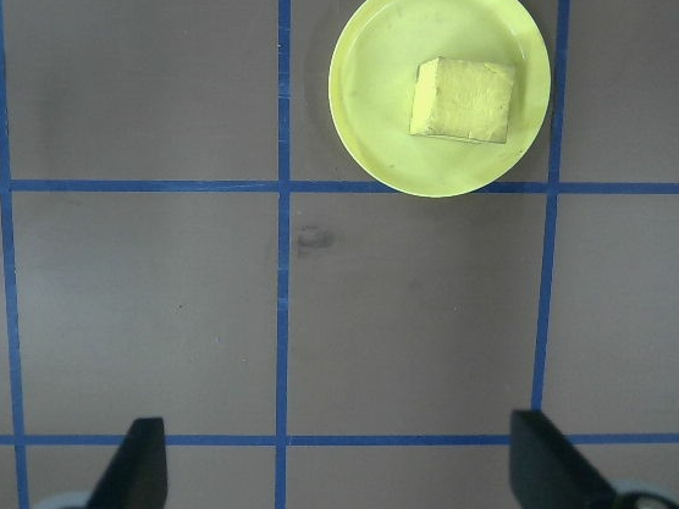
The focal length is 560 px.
Q: Could you tell me the width of the yellow block? Reply in plain English.
A: Looks like 80 millimetres.
Q: Tell me the distance from the viewpoint to the yellow plate. Reply in plain English.
A: 483 millimetres from the camera.
Q: How far back from the lens is the yellow block? Reply in plain English.
A: I'd say 428 millimetres.
